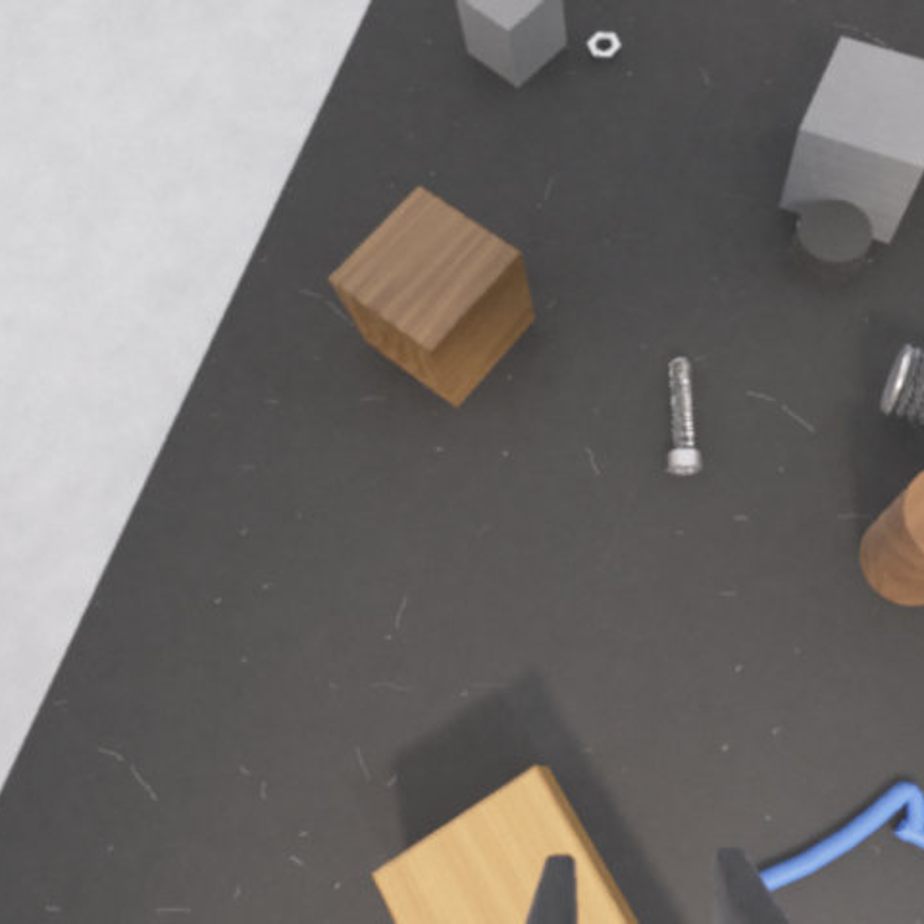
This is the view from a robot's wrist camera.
To center the cube at x=513, y=33 on the tool axis, the gripper moves 3.4 cm left and 21.1 cm up.
Per the wrist feed, pointing the jaws at the nut needs a move up.
In the tool frame, the up-or-down offset from the tool line to the bolt at x=682, y=420 is 5.0 cm up.
Measured sideways from the fingers, the position of the cube at x=869, y=133 is 10.0 cm right.
The TCP must translate sideways to align with the bolt at x=682, y=420, by 3.2 cm right.
Your fingertips get to the cube at x=437, y=295 if you move the hand 5.6 cm left, 9.5 cm up and 19.8 cm forward.
Depth-wise, along the approach, the bolt at x=682, y=420 lies in front of the fingers by 21.3 cm.
The in-plane displacement between the gripper axis and point x=892, y=547 amounts to 9.3 cm right and 1.3 cm up.
